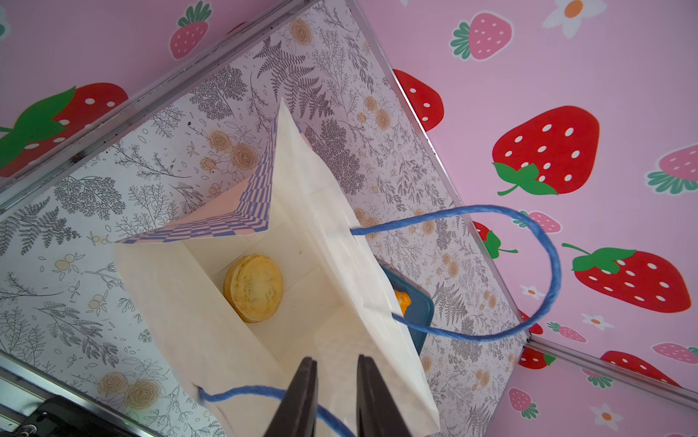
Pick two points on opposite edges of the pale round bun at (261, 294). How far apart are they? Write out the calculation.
Actual size ≈ 9.0 cm
Edge pixels: (236, 262), (275, 312)
Apparent size = √((275 - 236)² + (312 - 262)²) = 63 px
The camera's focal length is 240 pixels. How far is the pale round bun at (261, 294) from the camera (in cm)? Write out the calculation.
Depth = focal length × actual size / apparent size = 240 × 9.0 / 63 = 34.3 cm
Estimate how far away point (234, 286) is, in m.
0.333
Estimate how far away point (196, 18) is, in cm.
32.6
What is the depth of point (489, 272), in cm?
69.8
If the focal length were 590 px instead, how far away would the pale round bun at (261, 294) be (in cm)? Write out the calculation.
Depth = focal length × actual size / apparent size = 590 × 9.0 / 63 = 84.3 cm
